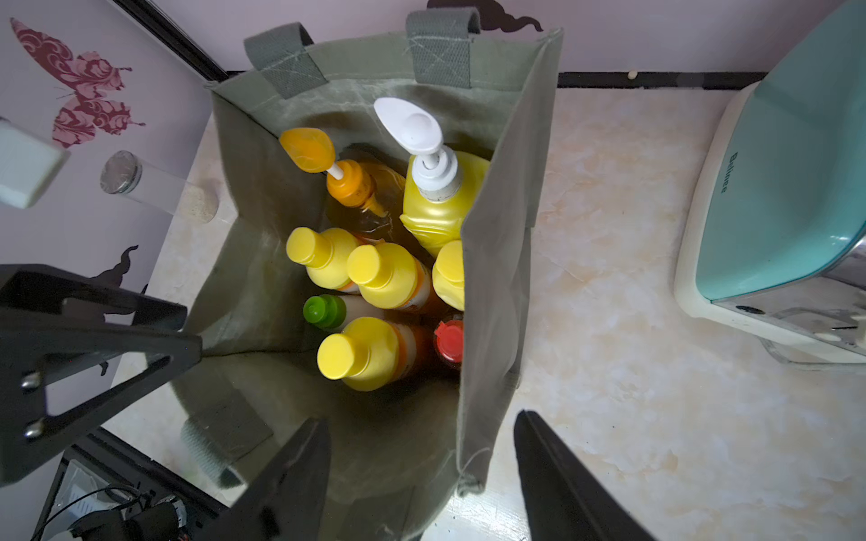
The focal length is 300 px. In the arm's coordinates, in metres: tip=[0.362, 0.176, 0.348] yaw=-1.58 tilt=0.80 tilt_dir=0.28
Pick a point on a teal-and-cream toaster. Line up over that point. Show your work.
Teal-and-cream toaster: pixel (772, 210)
Spot straight below the gripper: (492, 376)
Error right in the image ≈ 0.244 m
Error up in the image ≈ 0.133 m
Image right, in the arm's axes = (cos(yaw), sin(yaw)) = (cos(-1.58), sin(-1.58)) = (-0.009, -1.000)
Image up, in the arm's axes = (-sin(yaw), cos(yaw)) = (1.000, -0.009)
Move = error right × image right + error up × image up = 0.244 × (-0.009, -1.000) + 0.133 × (1.000, -0.009) = (0.131, -0.245) m
New position = tip + move = (0.362, 0.176) + (0.131, -0.245) = (0.493, -0.069) m
Length of the move = √(0.131² + (-0.245)²) = 0.278 m
Lined up already (within 0.02 m)? 0.278 ≥ 0.02, so no
